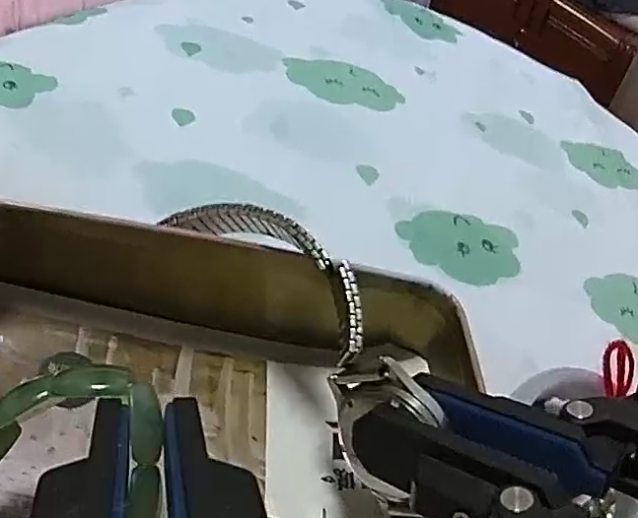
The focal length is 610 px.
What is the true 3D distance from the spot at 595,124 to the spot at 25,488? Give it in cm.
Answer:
42.3
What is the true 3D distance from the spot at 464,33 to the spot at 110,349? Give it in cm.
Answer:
36.9
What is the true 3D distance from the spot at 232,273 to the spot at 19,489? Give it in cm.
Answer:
8.6
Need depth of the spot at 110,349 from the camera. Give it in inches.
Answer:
7.0
